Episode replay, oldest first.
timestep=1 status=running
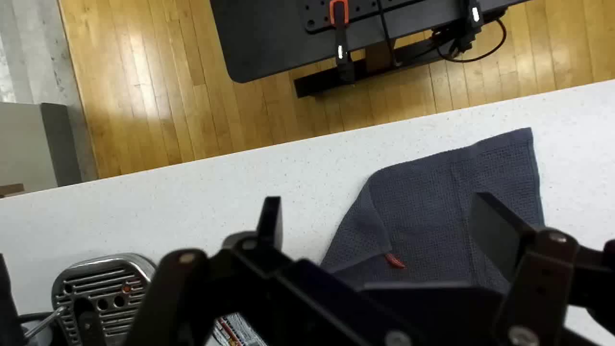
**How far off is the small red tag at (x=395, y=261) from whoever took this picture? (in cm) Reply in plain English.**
Roughly 51.4 centimetres from the viewpoint.

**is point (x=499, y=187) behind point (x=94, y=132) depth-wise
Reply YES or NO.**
NO

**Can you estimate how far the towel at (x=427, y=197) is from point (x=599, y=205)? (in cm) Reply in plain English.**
22.1 centimetres

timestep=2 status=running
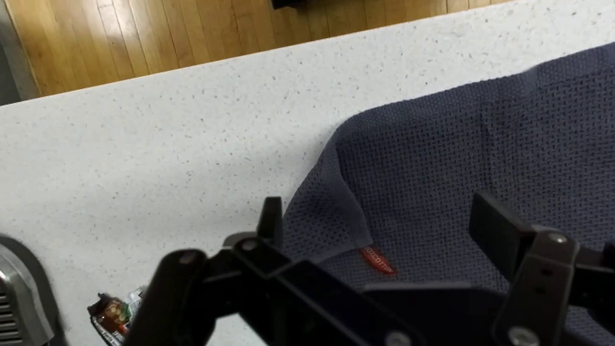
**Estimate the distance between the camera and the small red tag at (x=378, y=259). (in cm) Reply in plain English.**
32.7 centimetres.

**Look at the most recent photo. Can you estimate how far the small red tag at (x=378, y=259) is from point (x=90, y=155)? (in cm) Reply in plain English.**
Looks like 30.3 centimetres.

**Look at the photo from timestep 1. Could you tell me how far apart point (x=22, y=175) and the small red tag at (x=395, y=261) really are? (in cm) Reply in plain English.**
Roughly 150.7 centimetres.

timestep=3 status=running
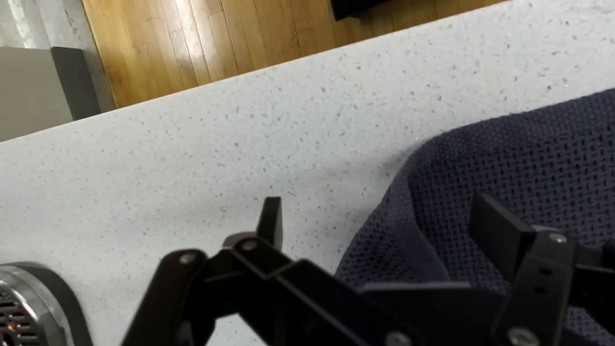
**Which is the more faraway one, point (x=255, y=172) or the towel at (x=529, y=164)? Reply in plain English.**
That would be point (x=255, y=172).

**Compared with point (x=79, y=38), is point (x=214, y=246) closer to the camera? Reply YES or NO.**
YES

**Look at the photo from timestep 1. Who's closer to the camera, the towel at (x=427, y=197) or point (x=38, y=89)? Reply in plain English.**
The towel at (x=427, y=197) sits closer.

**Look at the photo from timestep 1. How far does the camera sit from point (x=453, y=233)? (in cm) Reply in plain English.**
Around 50.0 centimetres.

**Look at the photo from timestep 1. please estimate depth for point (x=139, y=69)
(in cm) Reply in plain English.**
Approximately 151.8 centimetres.

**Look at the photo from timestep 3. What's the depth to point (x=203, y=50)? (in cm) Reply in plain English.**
124.7 centimetres, roughly.

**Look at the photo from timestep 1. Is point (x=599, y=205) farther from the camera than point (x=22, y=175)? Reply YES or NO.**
NO

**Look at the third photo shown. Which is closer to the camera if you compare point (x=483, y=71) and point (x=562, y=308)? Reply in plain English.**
I'd say point (x=562, y=308).

